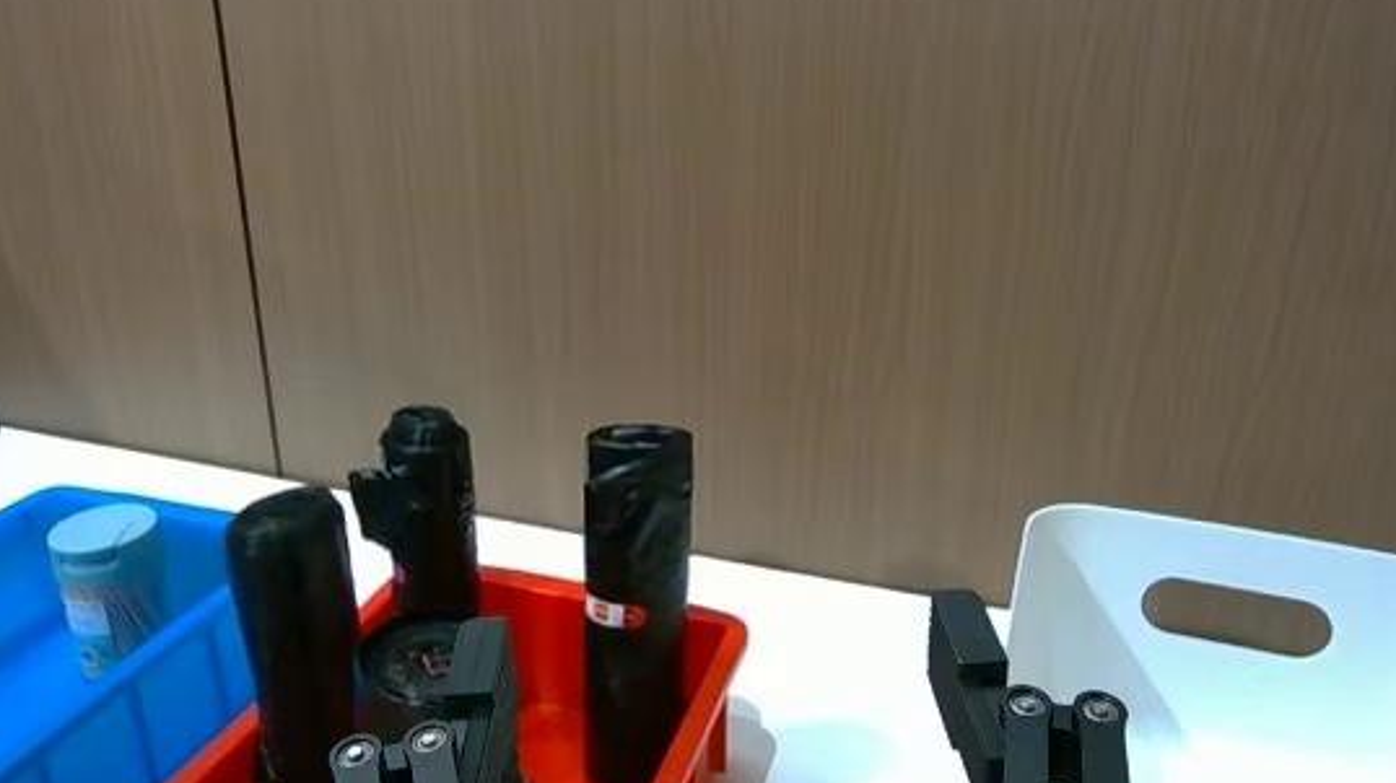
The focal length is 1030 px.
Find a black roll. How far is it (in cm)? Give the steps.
Location: (637, 496)
Opposite edges: (587, 611), (683, 611)
Size in the image = 683 − 587 = 96 px
True size ≈ 4.1 cm
Depth = focal length × true size / size in the image = 1030 × 4.1 / 96 = 44.0 cm
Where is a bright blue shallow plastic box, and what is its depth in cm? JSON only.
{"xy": [9, 755], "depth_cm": 37.8}
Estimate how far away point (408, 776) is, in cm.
13.5
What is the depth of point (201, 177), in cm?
69.0
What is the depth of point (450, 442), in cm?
45.1
